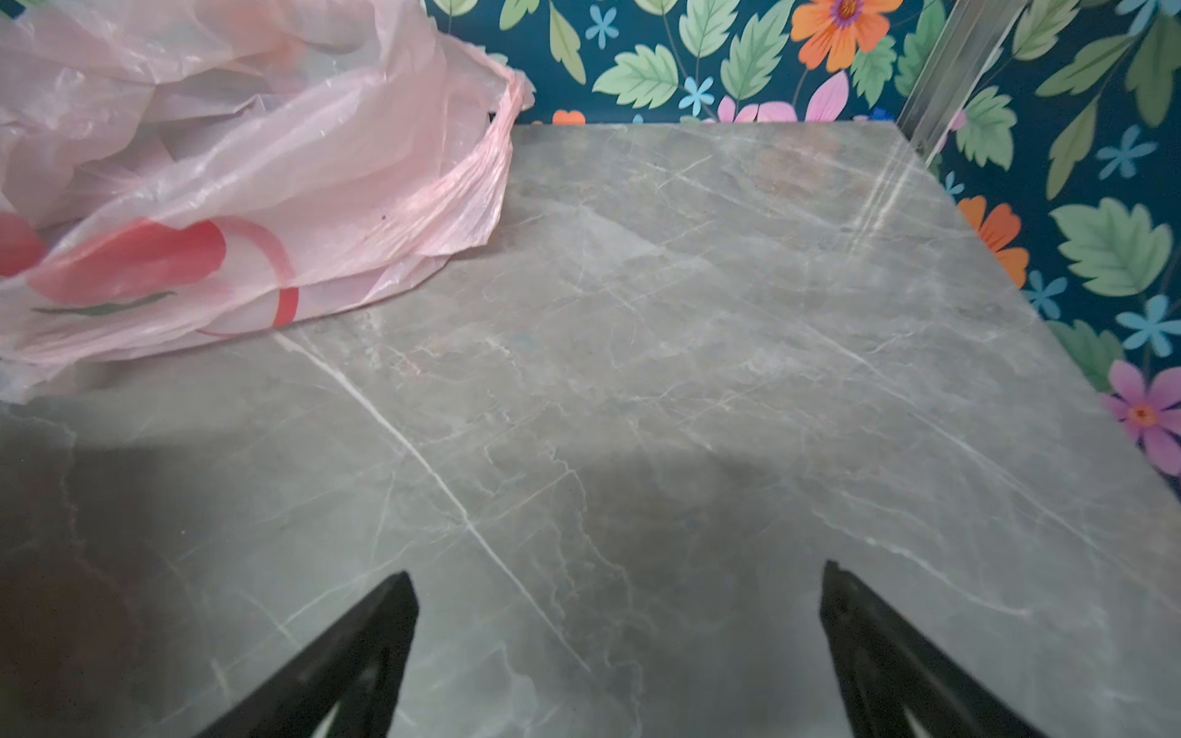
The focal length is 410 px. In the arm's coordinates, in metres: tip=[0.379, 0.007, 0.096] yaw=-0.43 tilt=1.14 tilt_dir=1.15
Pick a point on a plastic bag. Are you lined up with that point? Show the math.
Plastic bag: pixel (243, 166)
Where the gripper would land if lowered straight down: (616, 639)
Error right in the picture ≈ -0.151 m
Error up in the picture ≈ 0.145 m
Picture right, in the arm's axes = (cos(yaw), sin(yaw)) = (cos(-0.43), sin(-0.43)) = (0.909, -0.417)
Picture up, in the arm's axes = (-sin(yaw), cos(yaw)) = (0.417, 0.909)
Move = error right × picture right + error up × picture up = -0.151 × (0.909, -0.417) + 0.145 × (0.417, 0.909) = (-0.077, 0.195) m
Target = tip + move = (0.379, 0.007) + (-0.077, 0.195) = (0.302, 0.202) m
Distance to move = √((-0.077)² + 0.195²) = 0.210 m
Lined up (within 0.02 m)? 0.210 ≥ 0.02, so no
